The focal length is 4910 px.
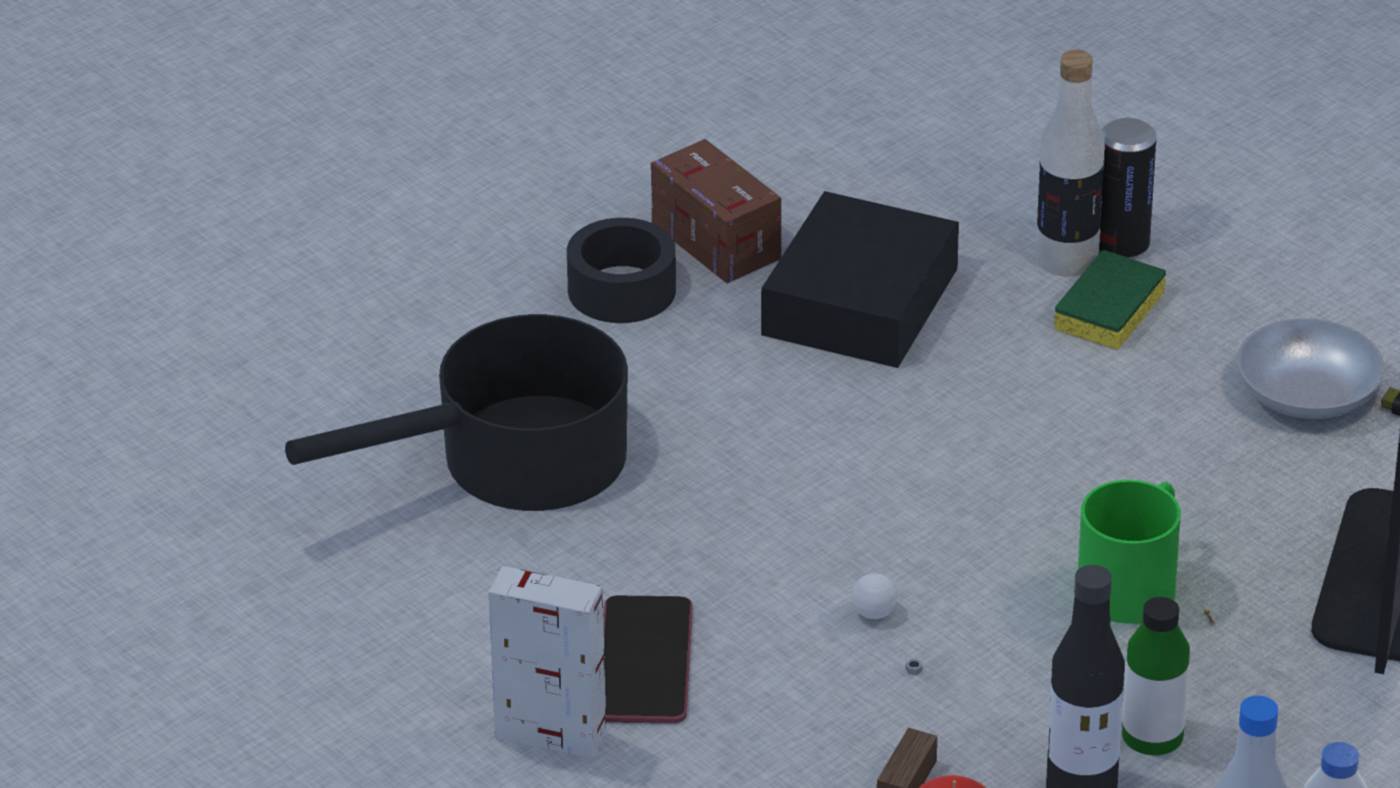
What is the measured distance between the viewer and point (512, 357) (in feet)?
14.762

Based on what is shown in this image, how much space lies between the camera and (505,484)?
4.390 metres

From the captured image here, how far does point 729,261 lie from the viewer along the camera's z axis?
4654 mm

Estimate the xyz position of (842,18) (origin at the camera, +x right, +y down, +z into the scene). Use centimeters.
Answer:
(14.6, -38.4, 502.0)

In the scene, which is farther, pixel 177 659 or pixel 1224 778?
pixel 177 659

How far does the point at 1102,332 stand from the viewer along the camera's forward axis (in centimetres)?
457.9

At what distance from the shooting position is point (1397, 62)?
4.951m

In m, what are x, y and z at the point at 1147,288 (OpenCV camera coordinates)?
(0.421, -0.099, 4.614)

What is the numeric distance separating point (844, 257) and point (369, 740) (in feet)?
2.415

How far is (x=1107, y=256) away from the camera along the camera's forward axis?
183.21 inches

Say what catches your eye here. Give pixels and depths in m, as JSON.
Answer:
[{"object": "pot", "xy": [515, 414], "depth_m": 4.509}, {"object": "bowl", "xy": [1310, 367], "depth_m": 4.555}]

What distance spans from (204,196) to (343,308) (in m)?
0.233

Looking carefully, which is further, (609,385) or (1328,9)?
(1328,9)

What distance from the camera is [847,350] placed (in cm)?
457.5

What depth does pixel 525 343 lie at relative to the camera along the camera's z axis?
14.741 ft

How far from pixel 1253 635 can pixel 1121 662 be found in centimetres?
28.0

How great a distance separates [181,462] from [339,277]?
1.004ft

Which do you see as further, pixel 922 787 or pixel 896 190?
pixel 896 190
